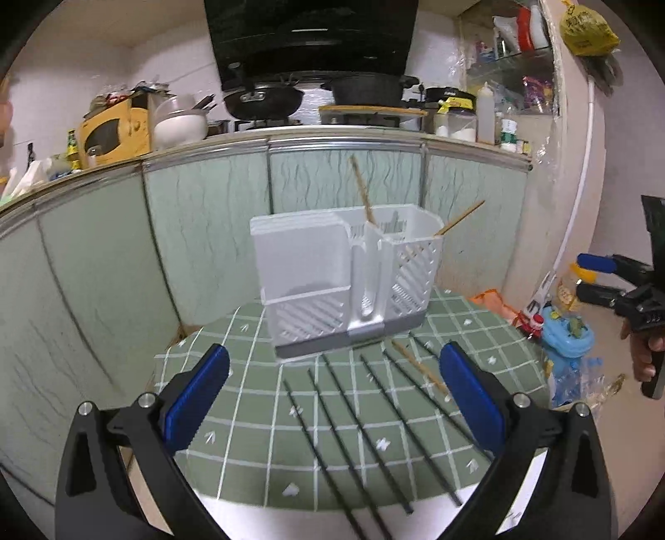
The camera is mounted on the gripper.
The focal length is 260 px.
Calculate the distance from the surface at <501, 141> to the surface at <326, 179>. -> 0.666 m
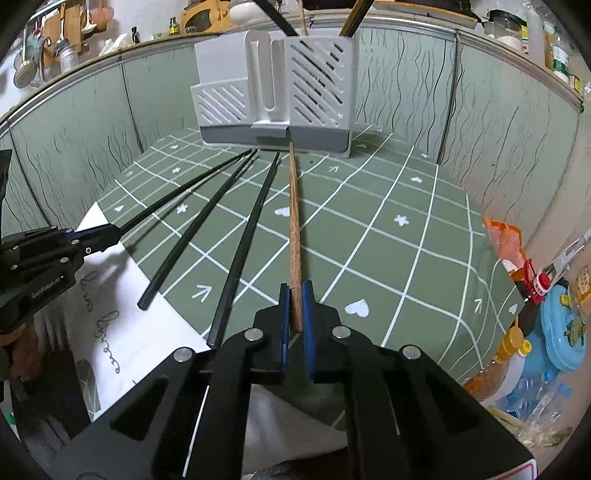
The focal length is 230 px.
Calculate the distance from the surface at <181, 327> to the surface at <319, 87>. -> 0.277 m
